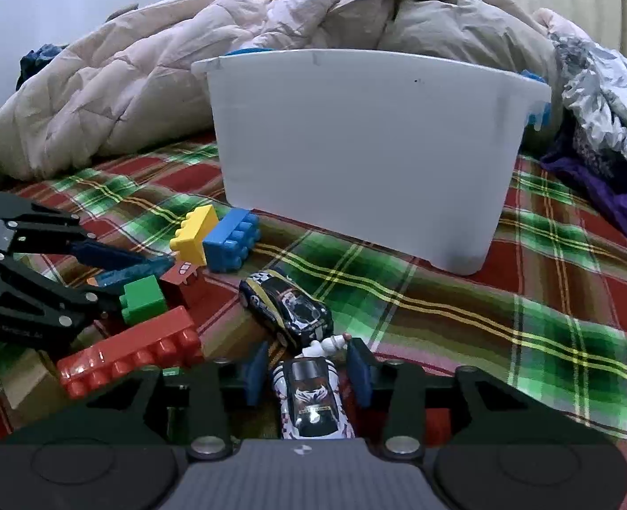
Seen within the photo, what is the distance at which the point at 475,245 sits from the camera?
0.20 metres

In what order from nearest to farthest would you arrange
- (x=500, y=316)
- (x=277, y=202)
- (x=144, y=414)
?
(x=144, y=414) → (x=500, y=316) → (x=277, y=202)

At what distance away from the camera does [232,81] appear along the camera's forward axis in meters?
0.23

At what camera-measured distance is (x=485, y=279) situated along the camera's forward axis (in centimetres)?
20.8

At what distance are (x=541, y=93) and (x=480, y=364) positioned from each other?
0.15 m

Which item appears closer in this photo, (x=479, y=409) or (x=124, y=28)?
(x=479, y=409)

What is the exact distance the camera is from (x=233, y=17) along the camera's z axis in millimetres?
472

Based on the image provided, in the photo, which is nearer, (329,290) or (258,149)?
(329,290)

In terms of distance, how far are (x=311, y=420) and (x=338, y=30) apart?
0.61m

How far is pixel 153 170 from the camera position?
44.0cm

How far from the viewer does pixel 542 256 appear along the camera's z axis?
0.23m

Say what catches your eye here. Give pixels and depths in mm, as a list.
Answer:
- dark toy car [285,307]: 159 mm
- white tiger-print toy car [312,399]: 108 mm

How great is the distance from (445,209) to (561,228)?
0.19 metres

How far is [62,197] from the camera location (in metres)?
0.38

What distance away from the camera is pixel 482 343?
0.16 m

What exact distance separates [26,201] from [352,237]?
256 mm

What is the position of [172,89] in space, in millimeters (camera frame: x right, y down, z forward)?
(-243, -291, 488)

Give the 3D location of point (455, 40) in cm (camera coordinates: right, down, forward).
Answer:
(22.8, -34.6, 41.4)
